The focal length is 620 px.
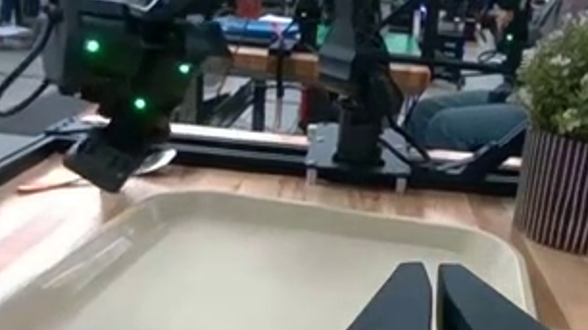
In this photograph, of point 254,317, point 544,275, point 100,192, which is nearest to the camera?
point 254,317

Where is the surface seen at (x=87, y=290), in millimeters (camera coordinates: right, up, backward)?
(-144, -90, -464)

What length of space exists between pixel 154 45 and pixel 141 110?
5.9 centimetres

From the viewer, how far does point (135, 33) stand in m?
0.547

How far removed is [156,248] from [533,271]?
1.087 ft

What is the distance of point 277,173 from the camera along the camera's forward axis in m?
0.757

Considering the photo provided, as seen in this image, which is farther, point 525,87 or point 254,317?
point 525,87

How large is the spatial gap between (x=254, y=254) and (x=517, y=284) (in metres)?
0.225

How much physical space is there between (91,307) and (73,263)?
4.2 cm

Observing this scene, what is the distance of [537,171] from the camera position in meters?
0.593

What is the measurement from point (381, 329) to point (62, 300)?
412 millimetres

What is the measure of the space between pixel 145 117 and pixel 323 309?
0.245 m

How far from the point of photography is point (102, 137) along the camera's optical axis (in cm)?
60.7

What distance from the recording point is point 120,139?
60.2cm

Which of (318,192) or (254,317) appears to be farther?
(318,192)

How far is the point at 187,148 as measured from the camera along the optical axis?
0.789 meters

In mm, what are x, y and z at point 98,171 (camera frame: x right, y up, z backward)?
(-176, -7, -607)

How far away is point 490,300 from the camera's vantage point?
84 millimetres

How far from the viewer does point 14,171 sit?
2.291 ft

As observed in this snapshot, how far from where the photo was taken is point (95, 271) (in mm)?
484

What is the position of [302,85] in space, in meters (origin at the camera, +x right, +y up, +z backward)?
(0.030, 0.224, -1.786)

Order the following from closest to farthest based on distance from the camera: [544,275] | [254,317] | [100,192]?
[254,317] < [544,275] < [100,192]

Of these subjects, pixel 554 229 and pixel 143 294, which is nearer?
pixel 143 294
